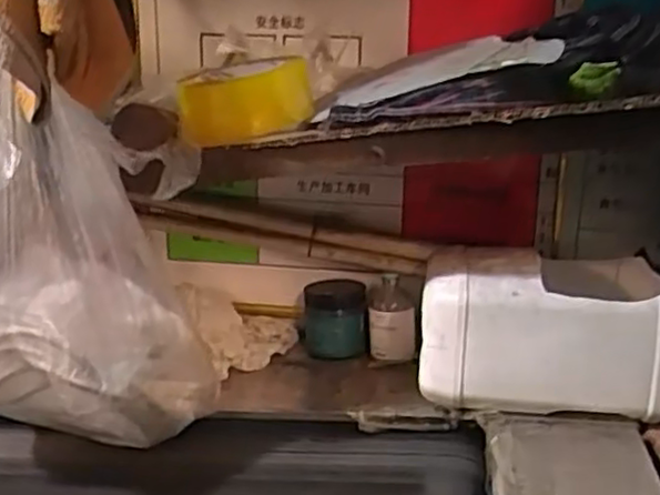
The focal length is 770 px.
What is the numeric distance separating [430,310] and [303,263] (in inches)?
10.14

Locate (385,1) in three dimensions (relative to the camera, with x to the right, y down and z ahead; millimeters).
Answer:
(62, -275, 857)

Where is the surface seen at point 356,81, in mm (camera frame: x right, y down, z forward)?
(28, -177, 817)

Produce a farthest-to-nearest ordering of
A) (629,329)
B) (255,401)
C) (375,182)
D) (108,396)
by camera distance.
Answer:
(375,182)
(255,401)
(629,329)
(108,396)

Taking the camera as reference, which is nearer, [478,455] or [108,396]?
[108,396]

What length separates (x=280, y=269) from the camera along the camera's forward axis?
94.9 cm

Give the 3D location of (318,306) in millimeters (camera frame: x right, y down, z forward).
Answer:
(-13, 67, 868)

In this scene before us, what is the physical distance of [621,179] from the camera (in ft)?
2.747

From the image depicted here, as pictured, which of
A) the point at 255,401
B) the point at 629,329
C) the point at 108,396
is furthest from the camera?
the point at 255,401

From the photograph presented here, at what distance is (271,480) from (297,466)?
0.029 m

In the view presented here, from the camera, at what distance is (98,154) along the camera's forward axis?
24.31 inches

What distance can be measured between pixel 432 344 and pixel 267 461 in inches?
7.16

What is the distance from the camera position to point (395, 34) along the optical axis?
2.845 feet

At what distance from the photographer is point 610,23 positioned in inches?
27.57

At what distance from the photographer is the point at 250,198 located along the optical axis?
93.3 centimetres

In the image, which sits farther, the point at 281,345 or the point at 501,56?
the point at 281,345

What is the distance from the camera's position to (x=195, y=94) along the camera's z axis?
69.9 cm

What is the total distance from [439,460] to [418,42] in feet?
1.536

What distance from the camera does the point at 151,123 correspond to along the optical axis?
681 mm

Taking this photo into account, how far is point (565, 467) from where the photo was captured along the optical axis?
0.616 m

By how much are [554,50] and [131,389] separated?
42.7 cm

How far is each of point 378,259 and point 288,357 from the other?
6.12 inches

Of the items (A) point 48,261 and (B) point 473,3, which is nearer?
(A) point 48,261
